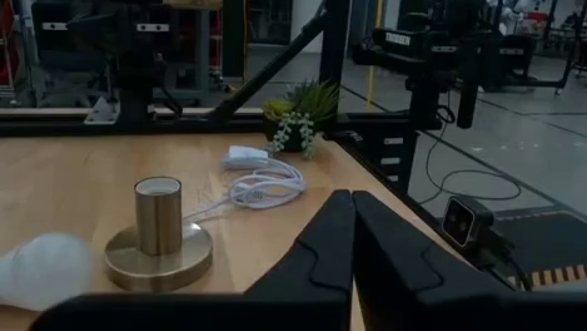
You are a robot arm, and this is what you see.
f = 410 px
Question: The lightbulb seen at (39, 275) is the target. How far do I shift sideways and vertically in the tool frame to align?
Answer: 0.221 m to the left, then 0.145 m down

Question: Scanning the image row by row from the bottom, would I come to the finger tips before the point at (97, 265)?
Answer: no

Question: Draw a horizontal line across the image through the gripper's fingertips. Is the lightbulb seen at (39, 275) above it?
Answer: no

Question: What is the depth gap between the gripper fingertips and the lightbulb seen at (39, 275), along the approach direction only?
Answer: 0.154 m

